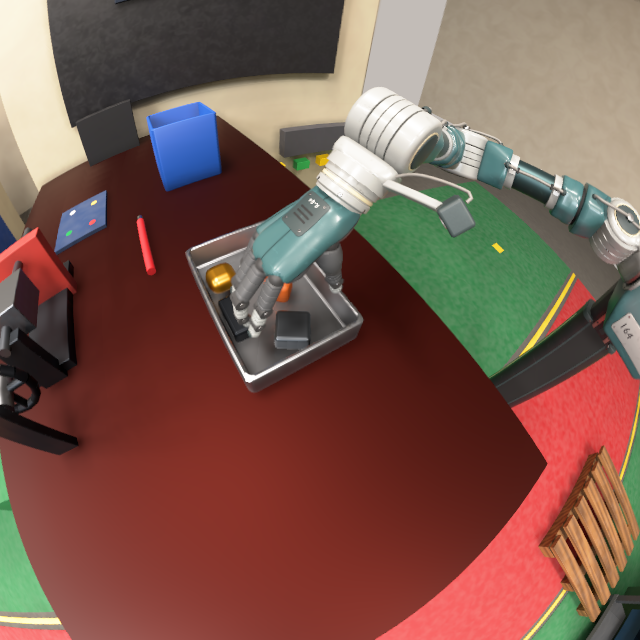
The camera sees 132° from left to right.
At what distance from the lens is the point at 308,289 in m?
0.45

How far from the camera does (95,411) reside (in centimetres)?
30.2

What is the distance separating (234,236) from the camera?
1.478ft

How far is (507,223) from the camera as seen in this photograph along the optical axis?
233.0cm

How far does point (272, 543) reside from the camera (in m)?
0.25

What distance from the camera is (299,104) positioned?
1.10 metres

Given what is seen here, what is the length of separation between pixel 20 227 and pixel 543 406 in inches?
167.61

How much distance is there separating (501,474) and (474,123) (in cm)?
639.5

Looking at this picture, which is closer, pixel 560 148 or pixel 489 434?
pixel 489 434

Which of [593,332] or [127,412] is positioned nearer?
[127,412]

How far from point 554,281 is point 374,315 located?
8.680 ft

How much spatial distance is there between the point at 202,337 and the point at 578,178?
19.189ft

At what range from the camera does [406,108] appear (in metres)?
0.18

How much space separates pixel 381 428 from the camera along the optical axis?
13.69 inches

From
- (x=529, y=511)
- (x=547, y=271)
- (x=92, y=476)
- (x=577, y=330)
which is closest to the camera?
(x=92, y=476)

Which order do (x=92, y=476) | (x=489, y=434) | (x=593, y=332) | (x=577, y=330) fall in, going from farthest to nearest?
(x=577, y=330)
(x=593, y=332)
(x=489, y=434)
(x=92, y=476)

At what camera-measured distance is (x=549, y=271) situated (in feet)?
6.64

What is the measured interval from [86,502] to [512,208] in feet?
12.75

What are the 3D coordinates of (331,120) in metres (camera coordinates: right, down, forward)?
(0.065, -1.120, 1.277)

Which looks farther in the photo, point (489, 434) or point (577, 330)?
point (577, 330)

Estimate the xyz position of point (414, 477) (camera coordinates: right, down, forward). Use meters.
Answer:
(0.126, 0.210, 0.313)

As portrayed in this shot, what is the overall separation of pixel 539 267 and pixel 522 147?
11.770 ft

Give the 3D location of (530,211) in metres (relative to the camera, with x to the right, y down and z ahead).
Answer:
(2.737, -1.411, 2.682)
